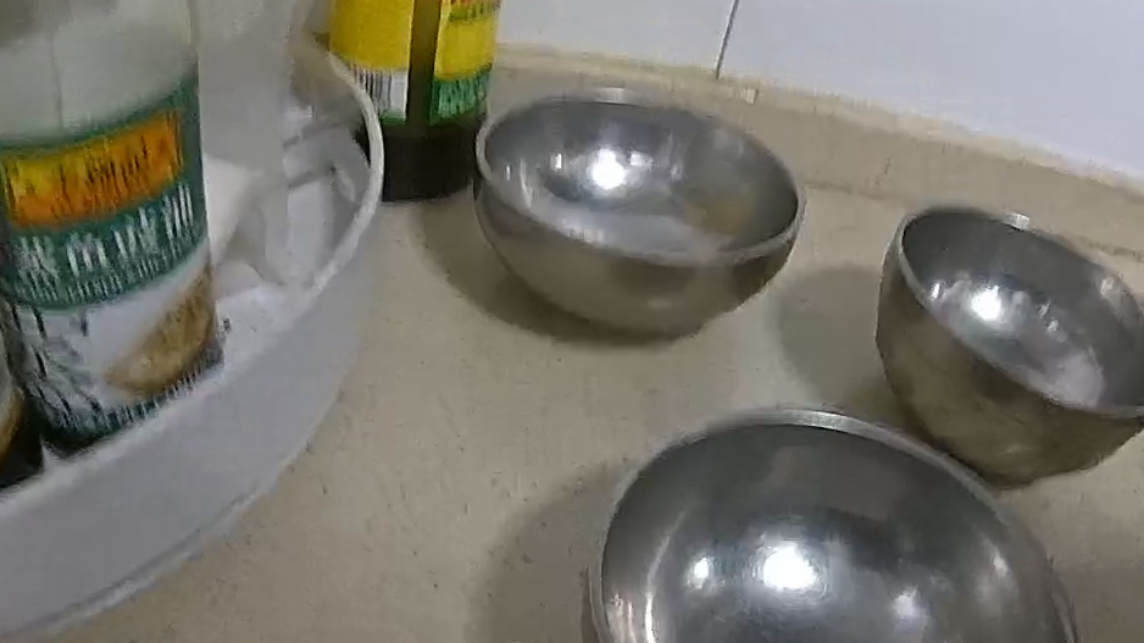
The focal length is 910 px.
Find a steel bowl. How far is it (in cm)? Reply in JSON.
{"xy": [644, 216], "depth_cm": 32.6}
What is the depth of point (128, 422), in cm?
19.9
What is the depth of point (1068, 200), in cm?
45.1
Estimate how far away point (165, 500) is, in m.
0.188
